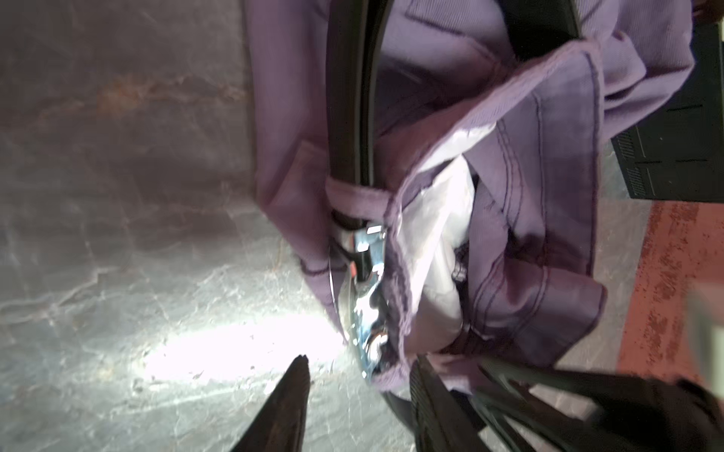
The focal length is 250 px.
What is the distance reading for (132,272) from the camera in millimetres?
118

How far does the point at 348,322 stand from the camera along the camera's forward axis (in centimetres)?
12.1

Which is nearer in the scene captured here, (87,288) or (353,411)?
(87,288)

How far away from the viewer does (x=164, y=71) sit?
11.3 centimetres

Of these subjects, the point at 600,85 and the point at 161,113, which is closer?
the point at 161,113

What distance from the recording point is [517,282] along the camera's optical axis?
0.603 feet

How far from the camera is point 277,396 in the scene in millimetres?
72

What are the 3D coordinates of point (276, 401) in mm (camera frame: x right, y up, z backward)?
(-23, -46, -70)

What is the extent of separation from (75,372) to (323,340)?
4.67 inches

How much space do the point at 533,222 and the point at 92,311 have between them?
264mm

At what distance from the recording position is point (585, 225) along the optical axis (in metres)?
0.173

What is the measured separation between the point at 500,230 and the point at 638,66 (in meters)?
0.159

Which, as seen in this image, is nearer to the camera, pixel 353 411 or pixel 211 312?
pixel 211 312

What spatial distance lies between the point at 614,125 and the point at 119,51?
34.2 cm

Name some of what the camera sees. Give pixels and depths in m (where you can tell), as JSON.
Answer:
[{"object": "belt", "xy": [352, 117]}, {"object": "silver buckle", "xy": [364, 250], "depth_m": 0.110}]

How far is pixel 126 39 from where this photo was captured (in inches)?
4.19

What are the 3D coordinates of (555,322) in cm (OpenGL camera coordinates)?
(13.5, -6.4, -17.4)

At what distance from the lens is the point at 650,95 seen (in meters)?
0.211
